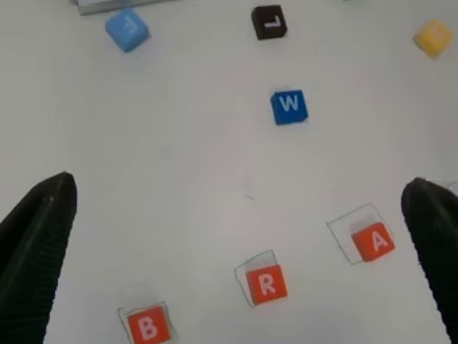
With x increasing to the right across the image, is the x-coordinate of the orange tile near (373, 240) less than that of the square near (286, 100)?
no
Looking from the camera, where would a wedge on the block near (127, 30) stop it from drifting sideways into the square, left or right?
right
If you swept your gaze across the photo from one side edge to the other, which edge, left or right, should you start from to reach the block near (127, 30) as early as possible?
left
